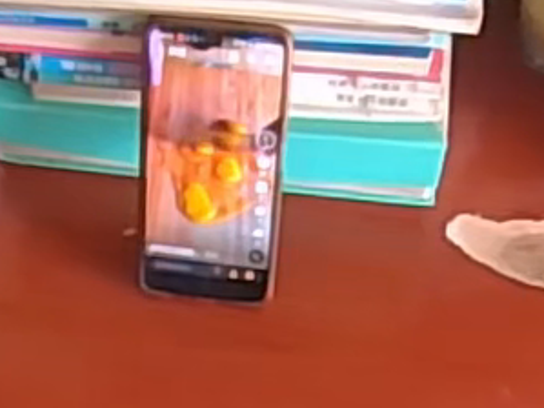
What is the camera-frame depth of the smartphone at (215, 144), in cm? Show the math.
Opposite edges: (218, 23), (202, 298)
Physical size across the view ≈ 14.9 cm
Apparent size = √((218 - 202)² + (298 - 23)²) = 275 px
Focal length ≈ 1160 px
Depth = focal length · physical size / apparent size = 1160 · 14.9 / 275 = 62.9 cm
